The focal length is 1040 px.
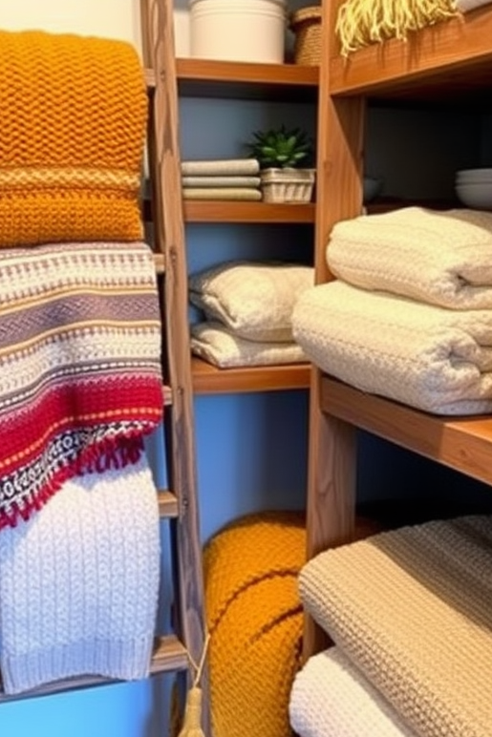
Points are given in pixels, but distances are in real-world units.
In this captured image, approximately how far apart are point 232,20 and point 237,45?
0.15 feet

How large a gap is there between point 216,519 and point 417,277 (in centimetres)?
98

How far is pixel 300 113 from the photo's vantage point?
7.05ft

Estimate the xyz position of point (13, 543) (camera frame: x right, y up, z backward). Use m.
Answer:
(-0.37, -0.28, -1.72)

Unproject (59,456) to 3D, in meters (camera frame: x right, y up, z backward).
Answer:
(-0.31, -0.14, -1.74)

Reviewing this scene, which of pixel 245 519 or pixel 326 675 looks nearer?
pixel 326 675

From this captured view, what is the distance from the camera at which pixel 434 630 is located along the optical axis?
1.44 m

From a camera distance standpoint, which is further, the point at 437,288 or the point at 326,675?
the point at 326,675

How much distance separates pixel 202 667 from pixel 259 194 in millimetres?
876

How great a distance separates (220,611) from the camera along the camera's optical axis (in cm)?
200

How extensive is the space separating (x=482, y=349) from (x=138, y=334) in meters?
0.64

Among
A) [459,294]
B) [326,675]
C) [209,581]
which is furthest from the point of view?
[209,581]

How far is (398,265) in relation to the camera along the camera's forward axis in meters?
1.43

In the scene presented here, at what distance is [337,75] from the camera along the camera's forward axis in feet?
5.44

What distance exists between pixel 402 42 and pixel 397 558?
792 mm

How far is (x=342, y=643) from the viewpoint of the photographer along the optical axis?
1.57 m

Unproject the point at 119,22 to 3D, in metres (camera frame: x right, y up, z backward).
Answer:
(-0.24, 0.67, -1.98)

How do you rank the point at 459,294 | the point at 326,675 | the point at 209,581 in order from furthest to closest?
1. the point at 209,581
2. the point at 326,675
3. the point at 459,294

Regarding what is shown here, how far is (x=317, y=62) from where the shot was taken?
191 centimetres

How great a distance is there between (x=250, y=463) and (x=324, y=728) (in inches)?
28.3

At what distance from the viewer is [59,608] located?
5.77 feet

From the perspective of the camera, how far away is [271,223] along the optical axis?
208 cm
